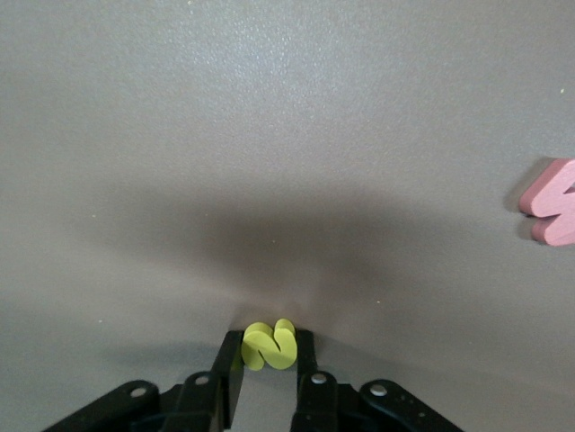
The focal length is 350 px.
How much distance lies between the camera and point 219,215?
142mm

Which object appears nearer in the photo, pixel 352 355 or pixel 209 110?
pixel 209 110

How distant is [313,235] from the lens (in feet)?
0.473

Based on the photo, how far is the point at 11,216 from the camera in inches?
5.61

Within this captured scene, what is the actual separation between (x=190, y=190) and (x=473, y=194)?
0.376 feet

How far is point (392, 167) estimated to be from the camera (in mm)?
138

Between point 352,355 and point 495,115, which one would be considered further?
point 352,355

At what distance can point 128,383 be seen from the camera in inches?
4.34

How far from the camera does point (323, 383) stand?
0.376 feet

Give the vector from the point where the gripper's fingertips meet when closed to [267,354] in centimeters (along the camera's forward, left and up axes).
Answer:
(-1.6, -0.1, 0.5)

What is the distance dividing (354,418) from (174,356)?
0.290ft

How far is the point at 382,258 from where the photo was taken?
14.6 cm

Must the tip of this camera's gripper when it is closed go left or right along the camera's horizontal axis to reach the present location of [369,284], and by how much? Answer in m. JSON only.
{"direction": "right", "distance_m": 0.044}

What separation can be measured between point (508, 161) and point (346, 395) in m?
0.109

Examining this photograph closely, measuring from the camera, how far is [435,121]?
13.4 cm

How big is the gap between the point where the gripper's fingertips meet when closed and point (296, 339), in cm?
2.2

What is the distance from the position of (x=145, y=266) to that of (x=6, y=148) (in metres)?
0.070

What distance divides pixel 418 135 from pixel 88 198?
13.4 centimetres

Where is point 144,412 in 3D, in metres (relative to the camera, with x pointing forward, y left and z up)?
(0.105, 0.045, -0.059)

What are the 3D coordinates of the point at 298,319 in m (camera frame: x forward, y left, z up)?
(0.153, -0.004, -0.044)

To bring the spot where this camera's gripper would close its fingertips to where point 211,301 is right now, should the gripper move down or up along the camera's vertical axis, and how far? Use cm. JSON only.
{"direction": "up", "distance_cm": 2.7}

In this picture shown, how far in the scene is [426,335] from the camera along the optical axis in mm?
154

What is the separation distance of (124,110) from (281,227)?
0.250 ft

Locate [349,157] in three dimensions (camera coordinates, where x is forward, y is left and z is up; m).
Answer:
(0.137, -0.024, 0.024)
